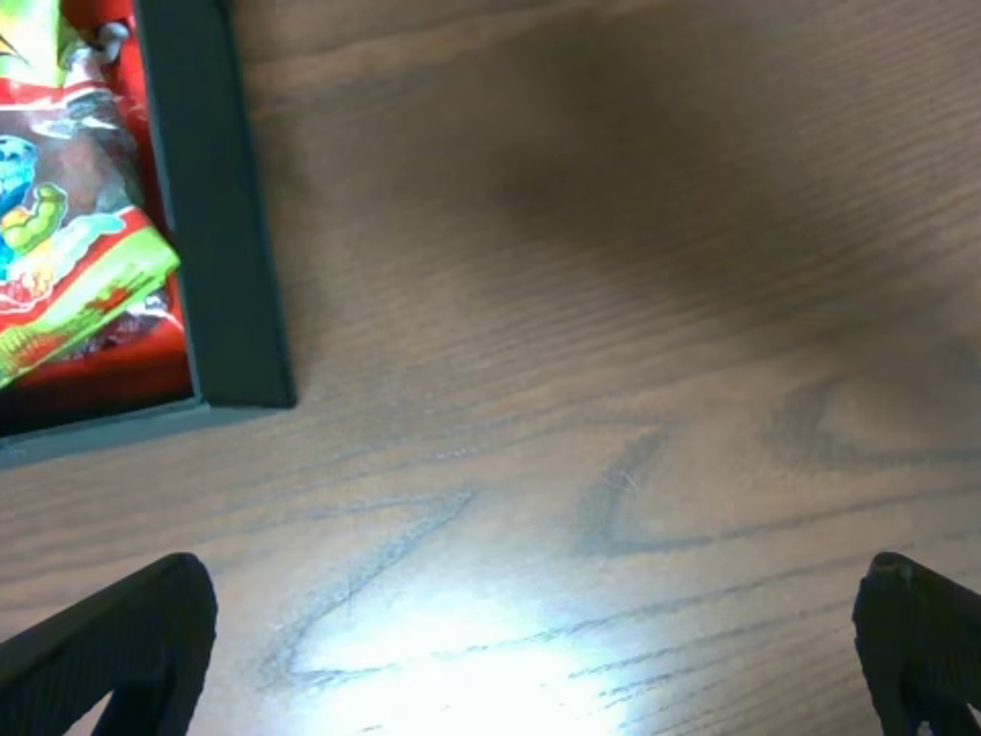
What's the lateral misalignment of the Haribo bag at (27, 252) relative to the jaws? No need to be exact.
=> Close to 15 centimeters to the left.
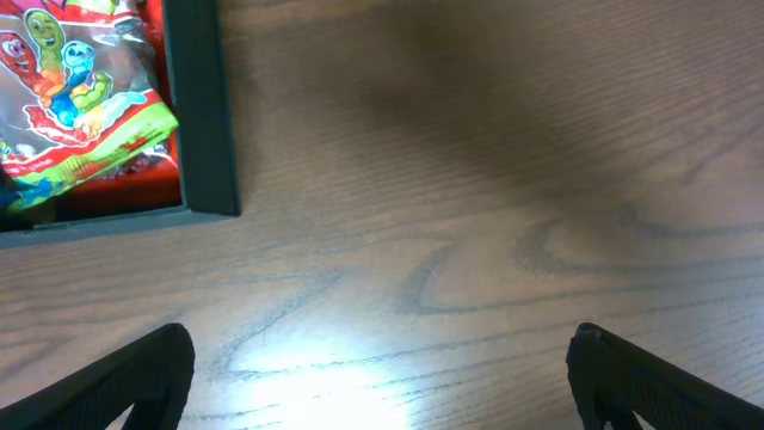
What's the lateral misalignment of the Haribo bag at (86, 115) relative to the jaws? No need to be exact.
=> Close to 14 centimeters to the left.
